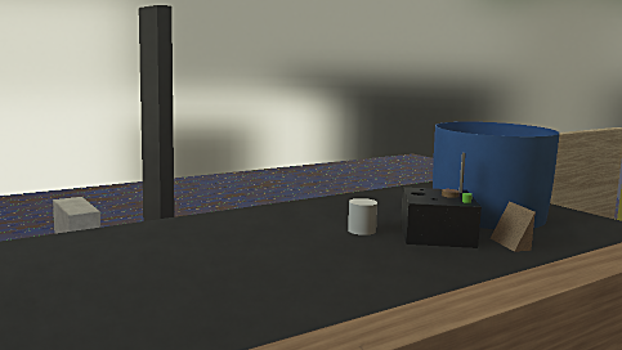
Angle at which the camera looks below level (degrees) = 12
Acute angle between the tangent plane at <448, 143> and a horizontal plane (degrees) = 90
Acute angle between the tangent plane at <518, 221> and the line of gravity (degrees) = 26
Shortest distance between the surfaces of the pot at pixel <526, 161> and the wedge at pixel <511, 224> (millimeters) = 39
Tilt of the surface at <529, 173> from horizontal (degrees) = 89
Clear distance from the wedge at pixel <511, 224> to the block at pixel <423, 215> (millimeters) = 30
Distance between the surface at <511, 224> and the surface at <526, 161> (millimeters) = 120
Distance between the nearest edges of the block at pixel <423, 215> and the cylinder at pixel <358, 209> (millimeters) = 44
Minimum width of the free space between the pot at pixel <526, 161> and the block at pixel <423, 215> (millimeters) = 8
